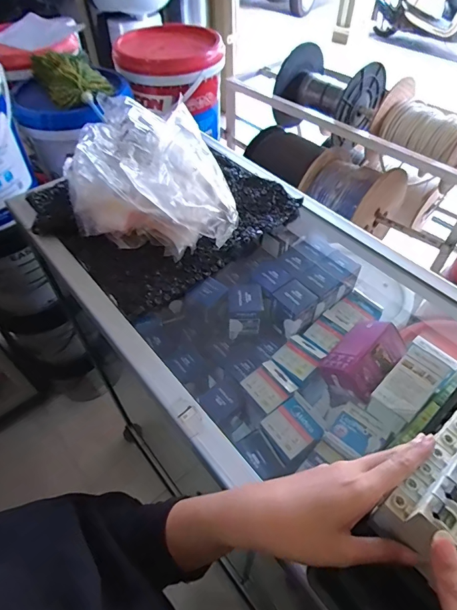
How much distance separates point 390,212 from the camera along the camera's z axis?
1400 millimetres

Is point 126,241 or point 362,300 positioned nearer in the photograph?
point 126,241

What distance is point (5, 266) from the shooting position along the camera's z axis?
99.5 centimetres

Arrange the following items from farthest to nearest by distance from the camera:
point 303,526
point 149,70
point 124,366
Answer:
point 124,366 → point 149,70 → point 303,526

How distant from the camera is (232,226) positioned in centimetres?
56.1

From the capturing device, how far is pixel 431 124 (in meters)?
1.19

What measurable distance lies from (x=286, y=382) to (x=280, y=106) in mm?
1227

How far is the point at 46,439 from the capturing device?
159.3 centimetres

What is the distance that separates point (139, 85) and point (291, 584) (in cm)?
154.0

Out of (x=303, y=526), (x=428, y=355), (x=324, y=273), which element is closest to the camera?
(x=303, y=526)

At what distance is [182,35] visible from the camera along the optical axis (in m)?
1.18

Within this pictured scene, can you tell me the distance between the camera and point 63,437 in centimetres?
161.0

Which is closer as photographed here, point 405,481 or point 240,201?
point 405,481

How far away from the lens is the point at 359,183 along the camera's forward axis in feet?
4.03

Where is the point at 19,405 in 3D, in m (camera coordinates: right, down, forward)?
(-0.843, 0.404, 1.530)

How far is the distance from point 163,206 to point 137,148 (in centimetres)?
9.9

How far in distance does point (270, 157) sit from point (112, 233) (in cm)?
106.7

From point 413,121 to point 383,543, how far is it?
51.43 inches

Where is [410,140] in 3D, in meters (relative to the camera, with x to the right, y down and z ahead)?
(0.589, -0.533, 1.231)

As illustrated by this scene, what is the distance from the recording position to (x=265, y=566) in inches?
47.21

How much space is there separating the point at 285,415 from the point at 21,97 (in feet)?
3.46

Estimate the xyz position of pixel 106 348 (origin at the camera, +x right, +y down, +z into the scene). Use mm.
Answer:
(-445, 157, 1387)

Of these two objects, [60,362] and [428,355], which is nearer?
[428,355]
